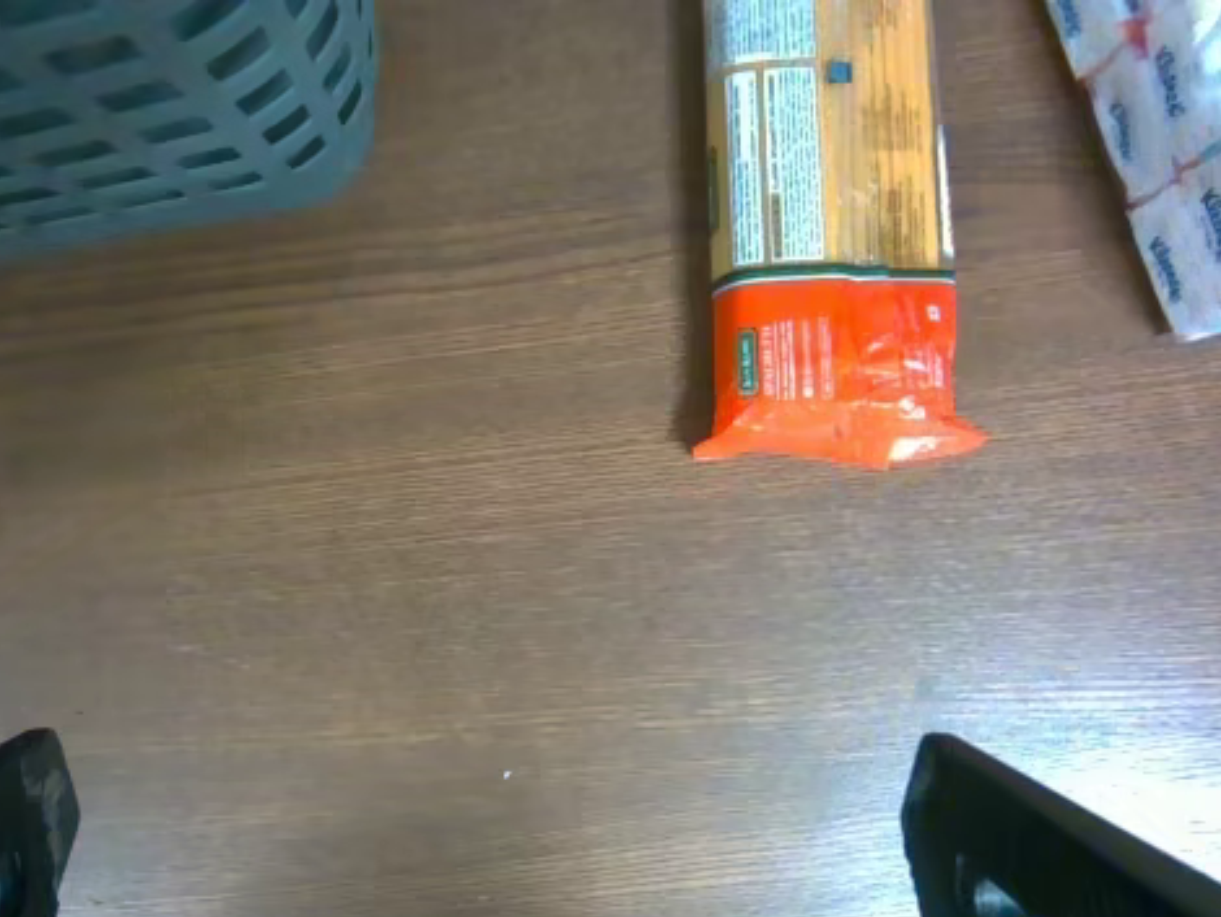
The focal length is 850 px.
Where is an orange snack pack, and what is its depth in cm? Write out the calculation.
Location: (824, 133)
Edges: (713, 233), (949, 233)
Apparent size = 949 − 713 = 236 px
Physical size ≈ 8.6 cm
Depth = focal length × physical size ÷ apparent size = 850 × 8.6 ÷ 236 = 31.0 cm
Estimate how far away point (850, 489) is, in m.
0.32
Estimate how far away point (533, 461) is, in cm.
33.9
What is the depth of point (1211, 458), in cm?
30.7
